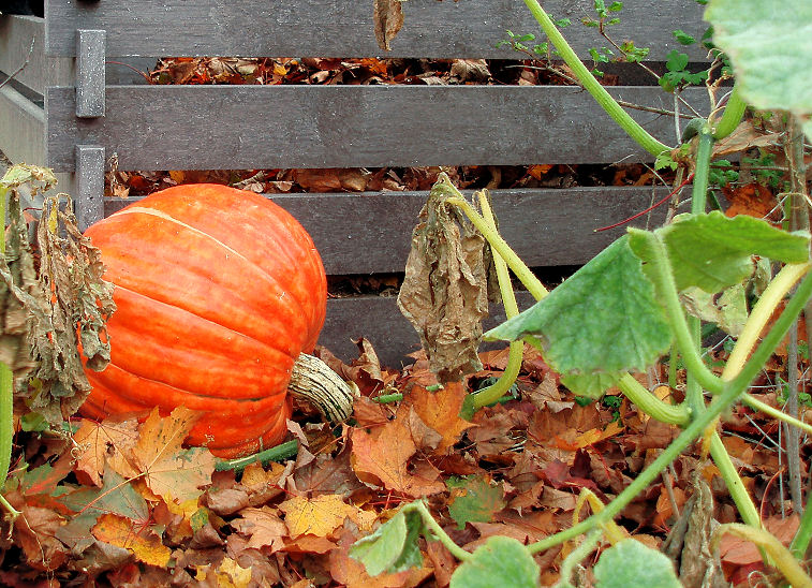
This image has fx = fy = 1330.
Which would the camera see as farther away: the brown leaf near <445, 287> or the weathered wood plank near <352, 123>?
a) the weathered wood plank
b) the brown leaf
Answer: a
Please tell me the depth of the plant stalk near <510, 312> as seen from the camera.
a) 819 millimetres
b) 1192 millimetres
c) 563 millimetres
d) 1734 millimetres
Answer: d
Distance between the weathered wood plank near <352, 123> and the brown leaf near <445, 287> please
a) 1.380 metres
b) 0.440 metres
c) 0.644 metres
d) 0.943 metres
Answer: b
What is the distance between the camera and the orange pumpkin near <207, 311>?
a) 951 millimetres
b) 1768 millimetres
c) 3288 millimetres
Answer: b
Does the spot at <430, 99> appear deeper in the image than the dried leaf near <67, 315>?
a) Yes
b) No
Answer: a
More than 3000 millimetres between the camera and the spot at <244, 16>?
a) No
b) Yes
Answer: a
